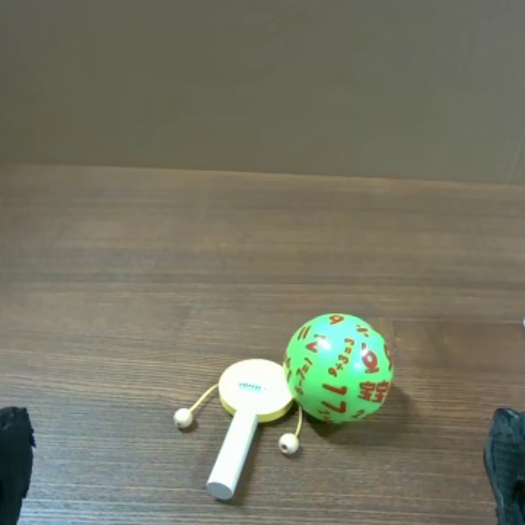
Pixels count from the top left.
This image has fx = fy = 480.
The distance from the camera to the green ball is 26.3 cm.
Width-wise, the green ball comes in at 6.1 cm.
